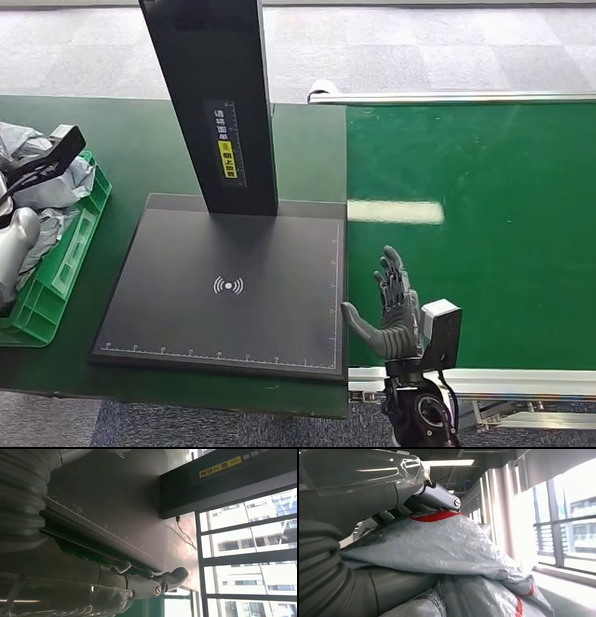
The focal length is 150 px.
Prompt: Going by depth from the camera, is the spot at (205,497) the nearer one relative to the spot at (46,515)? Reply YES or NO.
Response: NO

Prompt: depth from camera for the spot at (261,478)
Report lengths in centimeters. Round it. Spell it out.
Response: Twenty-seven centimetres

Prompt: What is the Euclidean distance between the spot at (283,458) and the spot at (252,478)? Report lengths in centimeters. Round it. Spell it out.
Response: Five centimetres

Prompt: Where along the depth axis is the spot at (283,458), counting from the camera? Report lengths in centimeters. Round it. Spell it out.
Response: Twenty-six centimetres

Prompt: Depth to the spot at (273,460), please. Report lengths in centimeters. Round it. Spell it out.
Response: Twenty-seven centimetres

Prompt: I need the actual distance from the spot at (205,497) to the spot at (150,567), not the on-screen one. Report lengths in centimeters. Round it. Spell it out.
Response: Twenty centimetres

